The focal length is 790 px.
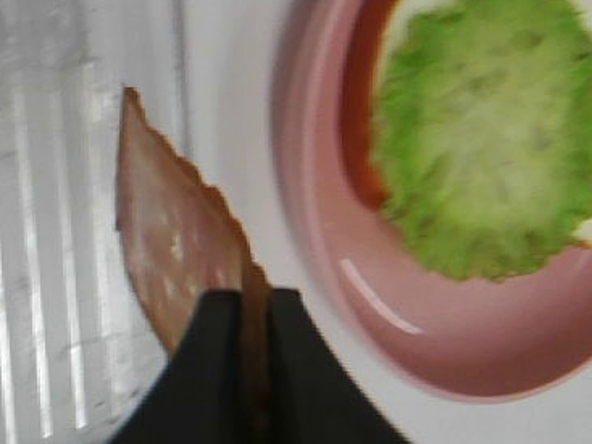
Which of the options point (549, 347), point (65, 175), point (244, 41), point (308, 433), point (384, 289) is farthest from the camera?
point (549, 347)

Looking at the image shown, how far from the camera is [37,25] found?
0.788ft

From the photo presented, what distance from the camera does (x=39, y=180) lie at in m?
0.250

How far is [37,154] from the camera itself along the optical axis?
248 mm

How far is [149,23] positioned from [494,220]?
153 mm

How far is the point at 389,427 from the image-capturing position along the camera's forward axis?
0.084 m

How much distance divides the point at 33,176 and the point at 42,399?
7.4 cm

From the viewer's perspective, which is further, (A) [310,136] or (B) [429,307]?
(B) [429,307]

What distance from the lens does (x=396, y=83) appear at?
28.3 centimetres

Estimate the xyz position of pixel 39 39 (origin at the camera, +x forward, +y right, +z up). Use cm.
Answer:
(24.1, -8.0, 5.7)

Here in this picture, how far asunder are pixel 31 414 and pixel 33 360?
1.8cm

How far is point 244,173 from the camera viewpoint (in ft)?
0.947

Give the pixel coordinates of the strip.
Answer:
(175, 231)

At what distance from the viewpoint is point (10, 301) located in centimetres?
25.3

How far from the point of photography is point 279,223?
11.80 inches

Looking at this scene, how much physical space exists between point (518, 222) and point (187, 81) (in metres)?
0.143

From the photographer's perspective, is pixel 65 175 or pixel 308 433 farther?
pixel 65 175

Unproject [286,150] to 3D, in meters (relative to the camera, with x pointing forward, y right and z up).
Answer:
(0.289, -0.003, 0.026)
